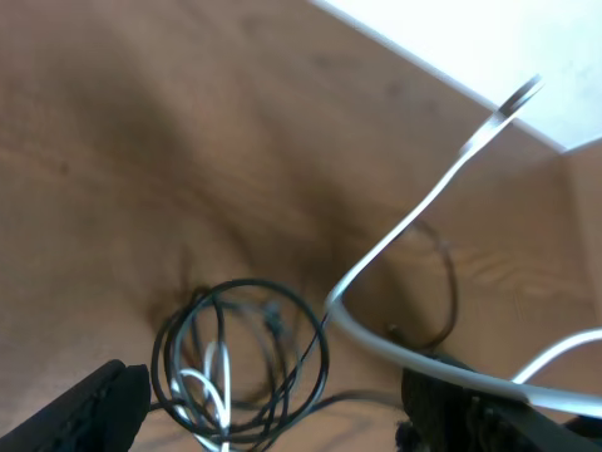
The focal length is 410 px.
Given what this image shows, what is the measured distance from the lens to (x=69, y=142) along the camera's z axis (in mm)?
325

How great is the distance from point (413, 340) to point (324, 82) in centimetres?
34.2

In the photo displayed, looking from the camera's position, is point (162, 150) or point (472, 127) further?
point (472, 127)

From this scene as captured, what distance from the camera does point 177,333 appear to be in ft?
1.106

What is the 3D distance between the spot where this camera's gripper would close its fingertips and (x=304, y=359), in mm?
324

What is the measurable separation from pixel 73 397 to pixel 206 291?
29.7 centimetres

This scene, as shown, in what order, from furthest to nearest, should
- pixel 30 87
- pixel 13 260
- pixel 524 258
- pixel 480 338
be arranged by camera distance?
pixel 524 258
pixel 480 338
pixel 30 87
pixel 13 260

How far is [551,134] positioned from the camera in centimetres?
85.8

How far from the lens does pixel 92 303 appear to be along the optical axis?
1.000 feet

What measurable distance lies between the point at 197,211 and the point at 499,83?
60.0 centimetres

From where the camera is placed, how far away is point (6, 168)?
0.293 m

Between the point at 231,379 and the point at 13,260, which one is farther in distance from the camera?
the point at 231,379

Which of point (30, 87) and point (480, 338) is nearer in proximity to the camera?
point (30, 87)

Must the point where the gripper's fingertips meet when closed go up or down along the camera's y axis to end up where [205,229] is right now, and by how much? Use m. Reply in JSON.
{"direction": "up", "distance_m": 0.031}

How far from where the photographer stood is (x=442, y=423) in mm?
86

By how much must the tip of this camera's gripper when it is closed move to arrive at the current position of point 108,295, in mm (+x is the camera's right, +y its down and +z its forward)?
(-146, 21, 218)

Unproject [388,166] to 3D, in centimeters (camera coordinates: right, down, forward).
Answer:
(11.7, -8.1, 56.0)

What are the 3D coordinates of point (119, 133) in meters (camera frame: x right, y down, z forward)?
(-0.162, -0.082, 0.352)

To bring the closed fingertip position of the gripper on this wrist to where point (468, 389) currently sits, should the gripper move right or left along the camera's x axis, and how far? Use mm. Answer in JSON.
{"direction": "right", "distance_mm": 37}

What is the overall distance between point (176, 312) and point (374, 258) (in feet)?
0.825

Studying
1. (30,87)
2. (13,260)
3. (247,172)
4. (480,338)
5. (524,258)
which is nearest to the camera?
(13,260)

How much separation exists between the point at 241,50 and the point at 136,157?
7.56 inches

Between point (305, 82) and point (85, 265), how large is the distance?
0.338 metres

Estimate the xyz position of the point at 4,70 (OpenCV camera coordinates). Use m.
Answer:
(-0.238, -0.124, 0.309)

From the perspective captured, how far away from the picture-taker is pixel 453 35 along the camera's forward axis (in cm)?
62.2

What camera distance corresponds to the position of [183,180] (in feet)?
1.238

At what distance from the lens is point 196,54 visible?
1.388 ft
